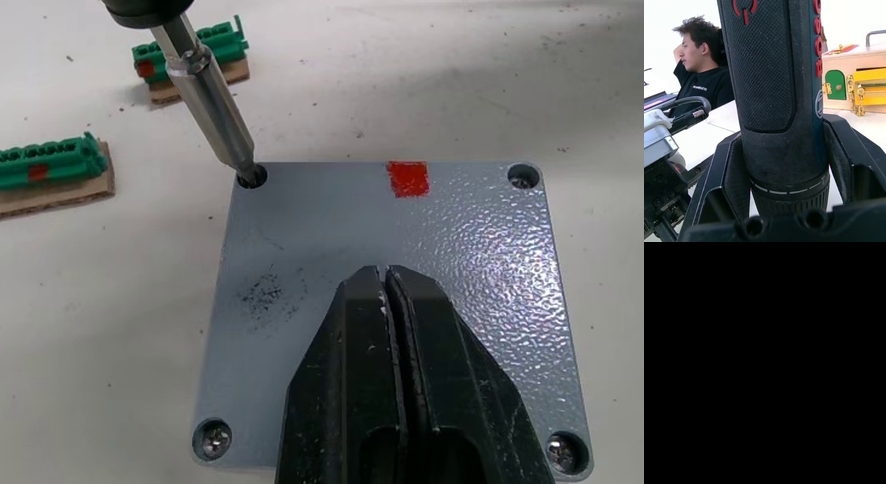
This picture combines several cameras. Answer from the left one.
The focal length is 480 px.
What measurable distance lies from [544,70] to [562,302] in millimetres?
147

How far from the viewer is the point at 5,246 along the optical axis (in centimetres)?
18.4

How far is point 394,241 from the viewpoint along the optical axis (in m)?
0.106

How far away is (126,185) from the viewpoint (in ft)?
0.631

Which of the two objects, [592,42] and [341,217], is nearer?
[341,217]

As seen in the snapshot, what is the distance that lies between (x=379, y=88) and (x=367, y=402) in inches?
6.77

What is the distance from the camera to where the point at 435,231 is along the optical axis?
10.7cm

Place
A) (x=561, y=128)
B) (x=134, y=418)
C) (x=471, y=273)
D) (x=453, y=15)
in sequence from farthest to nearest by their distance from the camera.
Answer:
1. (x=453, y=15)
2. (x=561, y=128)
3. (x=134, y=418)
4. (x=471, y=273)

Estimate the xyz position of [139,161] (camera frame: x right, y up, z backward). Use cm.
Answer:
(-7.5, 3.3, -19.8)

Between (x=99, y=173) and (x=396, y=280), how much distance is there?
143 millimetres

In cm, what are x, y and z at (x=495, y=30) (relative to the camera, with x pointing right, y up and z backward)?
(8.2, 9.9, -21.9)

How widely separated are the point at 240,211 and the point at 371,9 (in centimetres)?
16.4

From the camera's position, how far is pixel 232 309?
10.4cm

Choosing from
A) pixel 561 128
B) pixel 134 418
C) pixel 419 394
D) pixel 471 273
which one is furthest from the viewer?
pixel 561 128

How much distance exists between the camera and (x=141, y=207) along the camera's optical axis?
0.613 ft

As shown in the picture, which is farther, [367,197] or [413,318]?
[367,197]

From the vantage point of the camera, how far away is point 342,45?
22.1 cm

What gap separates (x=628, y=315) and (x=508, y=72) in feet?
0.376

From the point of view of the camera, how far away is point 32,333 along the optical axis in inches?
6.52

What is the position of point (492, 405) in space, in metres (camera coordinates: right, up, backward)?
(0.023, -0.022, -0.063)

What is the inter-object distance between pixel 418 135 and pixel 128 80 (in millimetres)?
135

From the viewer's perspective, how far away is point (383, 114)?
20.1cm

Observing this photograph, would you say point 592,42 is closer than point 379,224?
No
